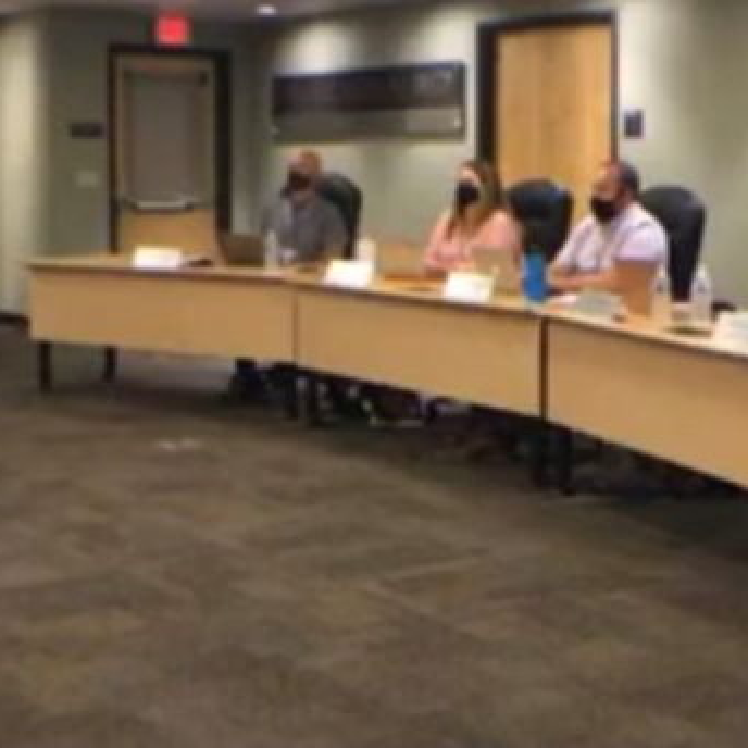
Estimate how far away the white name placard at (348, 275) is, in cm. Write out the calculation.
Opposite edges: (325, 270), (374, 275)
True size: about 20.7 cm
Size in the image = sqrt((374 - 325)^2 + (275 - 270)^2) = 49 px
Focal length: about 1730 px
Depth = focal length * true size / size in the image = 1730 * 20.7 / 49 = 730.8 cm
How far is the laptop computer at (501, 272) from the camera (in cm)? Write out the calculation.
Opposite edges: (475, 266), (521, 266)
True size: about 17.4 cm
Size in the image = 521 - 475 = 46 px
Depth = focal length * true size / size in the image = 1730 * 17.4 / 46 = 654.4 cm
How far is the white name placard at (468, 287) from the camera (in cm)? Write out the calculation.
Opposite edges: (443, 284), (493, 289)
True size: about 18.6 cm
Size in the image = sqrt((493 - 443)^2 + (289 - 284)^2) = 50 px
Depth = focal length * true size / size in the image = 1730 * 18.6 / 50 = 643.6 cm
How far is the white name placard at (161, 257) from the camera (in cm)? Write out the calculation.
Opposite edges: (131, 256), (185, 258)
True size: about 25.8 cm
Size in the image = sqrt((185 - 131)^2 + (258 - 256)^2) = 54 px
Depth = focal length * true size / size in the image = 1730 * 25.8 / 54 = 826.6 cm
